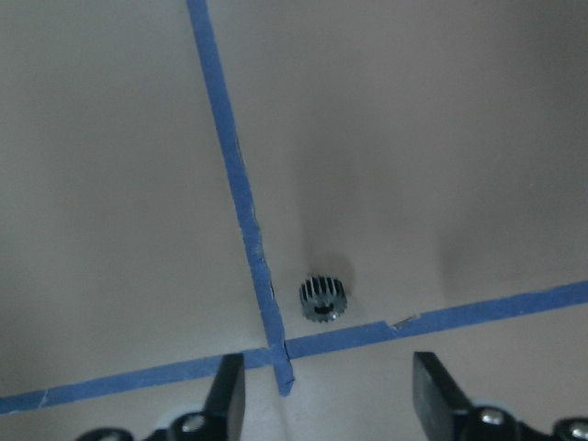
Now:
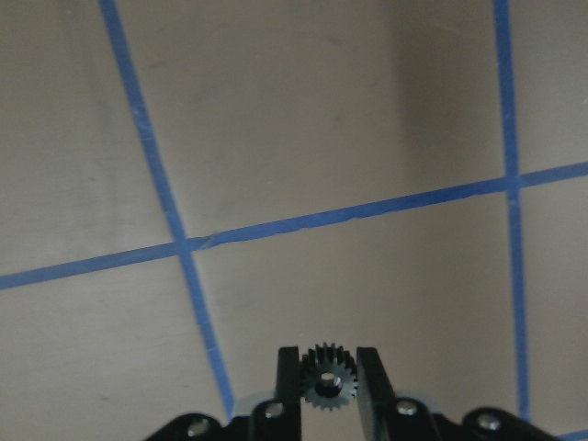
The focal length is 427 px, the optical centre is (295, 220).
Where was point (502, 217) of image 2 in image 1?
out of view
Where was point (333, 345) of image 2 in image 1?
moved
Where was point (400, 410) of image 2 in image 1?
on the gripper
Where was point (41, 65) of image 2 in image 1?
out of view
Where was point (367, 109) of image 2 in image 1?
out of view
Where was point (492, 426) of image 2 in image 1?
on the gripper
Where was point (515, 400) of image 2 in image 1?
out of view
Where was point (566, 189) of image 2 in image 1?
out of view
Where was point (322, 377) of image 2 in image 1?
moved
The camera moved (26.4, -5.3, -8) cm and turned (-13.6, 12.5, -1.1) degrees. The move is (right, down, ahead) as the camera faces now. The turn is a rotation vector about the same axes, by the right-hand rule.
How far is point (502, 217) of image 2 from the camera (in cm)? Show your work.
Same point in image 1: out of view, so can't triangulate
Depth ≈ 30.9 cm
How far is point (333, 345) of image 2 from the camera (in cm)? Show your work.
Same point in image 1: it moved, so can't triangulate
Depth ≈ 15.4 cm
